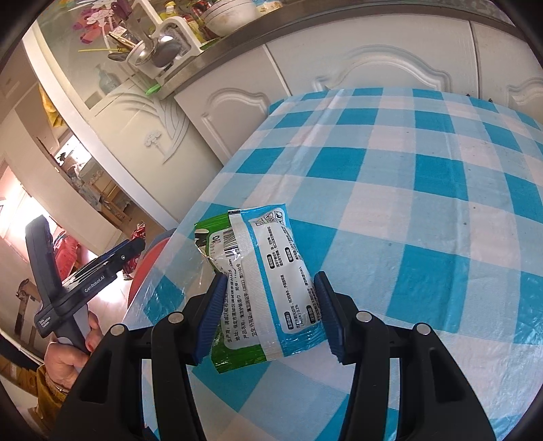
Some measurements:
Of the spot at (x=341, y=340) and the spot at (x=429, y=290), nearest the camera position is the spot at (x=341, y=340).
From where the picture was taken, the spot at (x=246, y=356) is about 9.1 centimetres away.
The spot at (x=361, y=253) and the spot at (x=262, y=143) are 23.8 centimetres apart.
